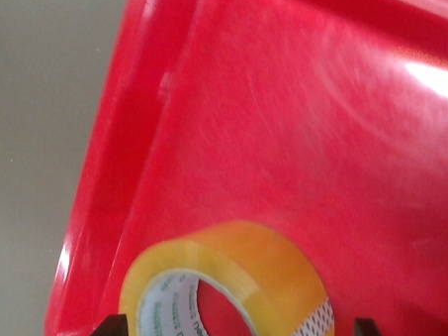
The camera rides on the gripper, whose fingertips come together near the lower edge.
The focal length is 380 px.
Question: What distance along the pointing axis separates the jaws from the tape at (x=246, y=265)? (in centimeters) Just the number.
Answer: 1.5

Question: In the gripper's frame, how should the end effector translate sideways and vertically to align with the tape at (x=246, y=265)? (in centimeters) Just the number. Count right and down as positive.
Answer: (0.1, -2.2)

